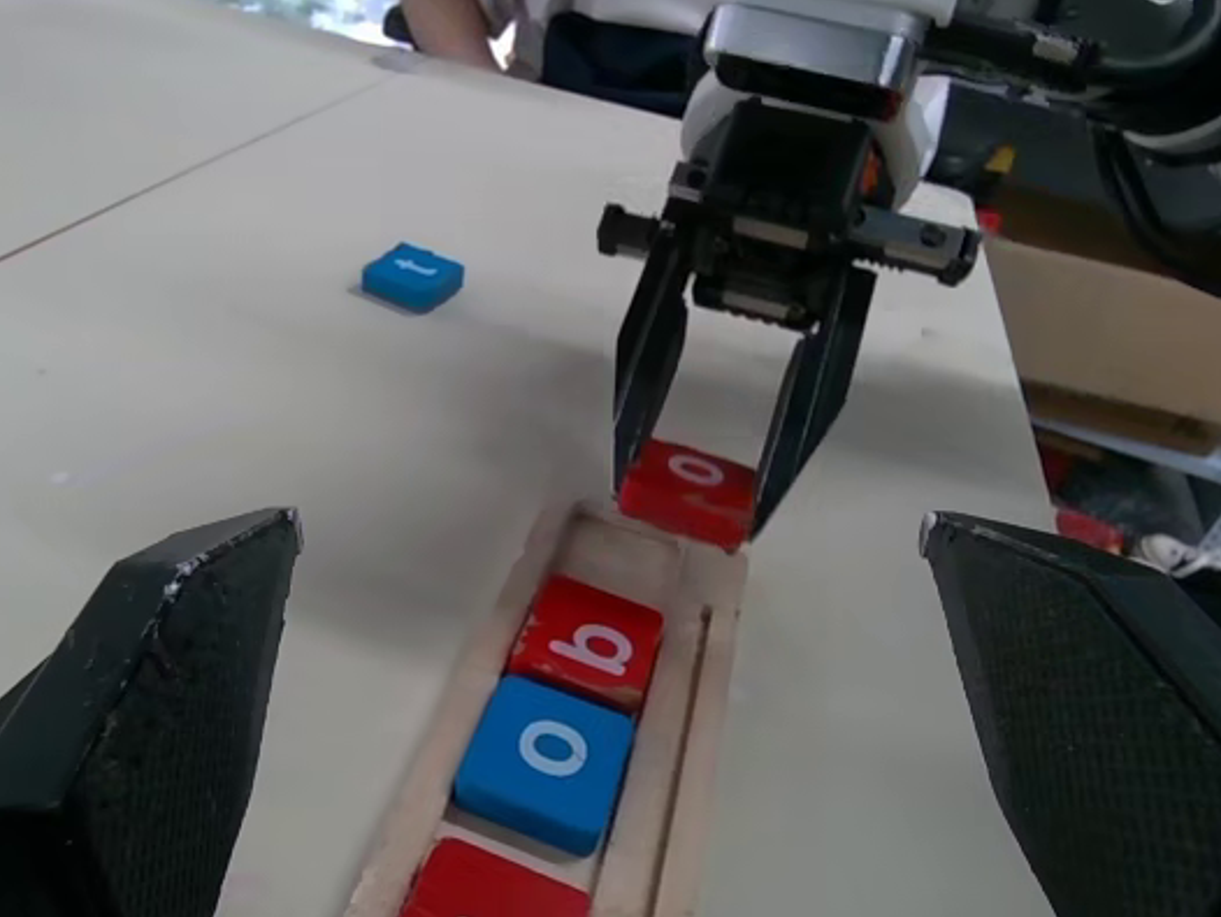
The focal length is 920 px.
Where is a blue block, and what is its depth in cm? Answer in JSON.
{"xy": [546, 753], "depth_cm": 19.8}
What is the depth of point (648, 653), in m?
0.23
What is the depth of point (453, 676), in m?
0.22
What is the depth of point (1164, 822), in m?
0.07
